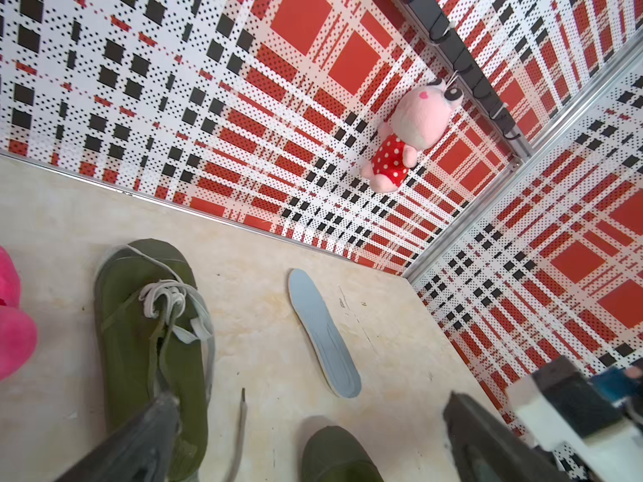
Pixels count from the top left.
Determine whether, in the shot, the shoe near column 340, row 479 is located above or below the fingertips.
Below.
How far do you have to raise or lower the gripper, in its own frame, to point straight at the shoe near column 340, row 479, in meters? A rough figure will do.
Down: 0.23 m.
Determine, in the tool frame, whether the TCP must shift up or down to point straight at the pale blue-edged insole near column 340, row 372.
Down.
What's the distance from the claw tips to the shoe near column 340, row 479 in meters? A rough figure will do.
0.25 m.
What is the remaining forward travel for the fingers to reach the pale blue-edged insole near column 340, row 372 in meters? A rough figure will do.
0.24 m.
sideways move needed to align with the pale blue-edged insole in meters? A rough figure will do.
Right: 0.05 m.
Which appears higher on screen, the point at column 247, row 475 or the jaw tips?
The jaw tips.
